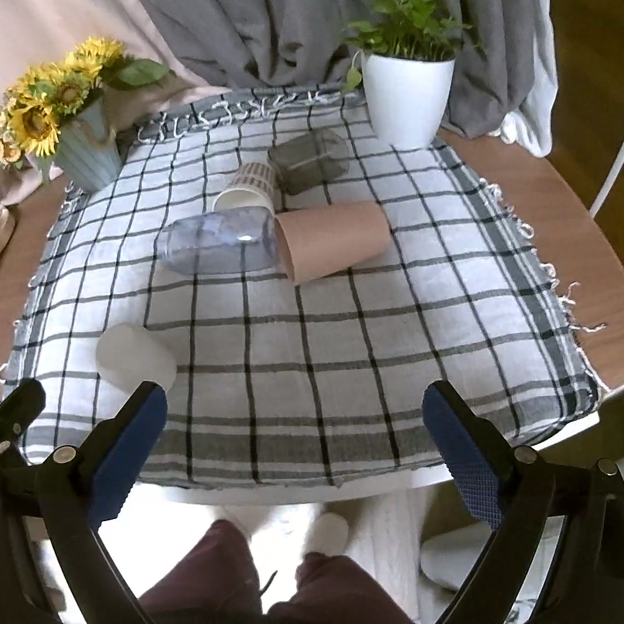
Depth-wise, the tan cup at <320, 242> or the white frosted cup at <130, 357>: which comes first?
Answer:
the white frosted cup
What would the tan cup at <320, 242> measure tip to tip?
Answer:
11.7 cm
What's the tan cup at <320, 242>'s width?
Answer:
6.4 cm
